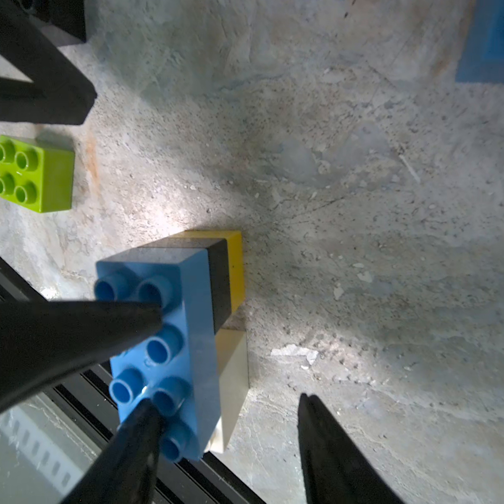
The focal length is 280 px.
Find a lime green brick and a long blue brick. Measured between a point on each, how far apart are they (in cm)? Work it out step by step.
Lime green brick: at (33, 182), depth ≈ 14.2 cm
Long blue brick: at (173, 270), depth ≈ 8.1 cm
Difference across the image ≈ 8.9 cm
Depth difference = 14.2 - 8.1 = 6.1 cm
Distance = √(difference across the image² + depth difference²) = √(8.9² + 6.1²) = 10.8 cm
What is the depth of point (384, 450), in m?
0.133
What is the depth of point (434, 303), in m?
0.112
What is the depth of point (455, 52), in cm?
9.4
